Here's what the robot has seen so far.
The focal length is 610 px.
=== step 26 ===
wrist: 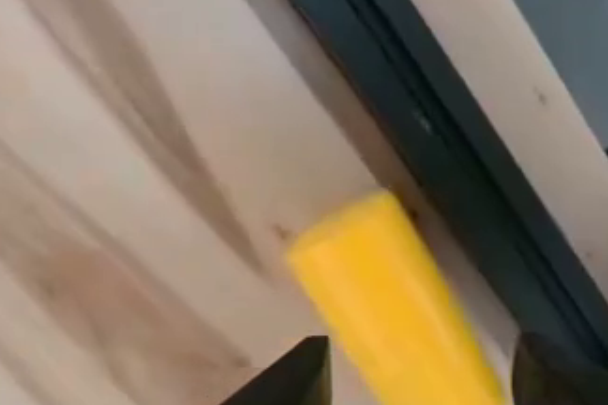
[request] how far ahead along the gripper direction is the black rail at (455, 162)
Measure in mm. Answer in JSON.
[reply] {"answer_mm": 58}
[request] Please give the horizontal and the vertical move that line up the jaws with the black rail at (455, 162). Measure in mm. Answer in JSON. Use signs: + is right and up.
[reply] {"right_mm": 13, "up_mm": 25}
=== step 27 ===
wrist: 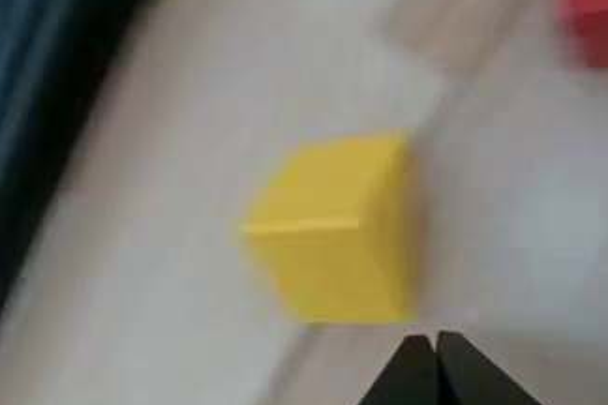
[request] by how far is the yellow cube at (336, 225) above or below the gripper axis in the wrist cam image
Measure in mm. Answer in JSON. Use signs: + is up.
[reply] {"up_mm": 19}
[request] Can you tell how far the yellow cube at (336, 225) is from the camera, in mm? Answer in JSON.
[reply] {"answer_mm": 121}
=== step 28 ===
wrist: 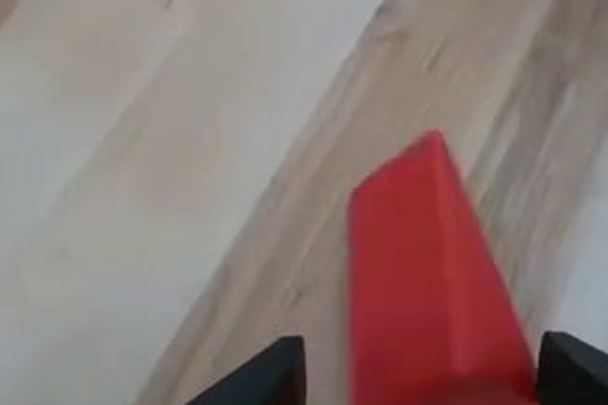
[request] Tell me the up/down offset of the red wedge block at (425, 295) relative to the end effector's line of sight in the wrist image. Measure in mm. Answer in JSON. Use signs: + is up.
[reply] {"up_mm": 8}
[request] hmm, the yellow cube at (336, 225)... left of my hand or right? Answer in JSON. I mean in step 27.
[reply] {"answer": "left"}
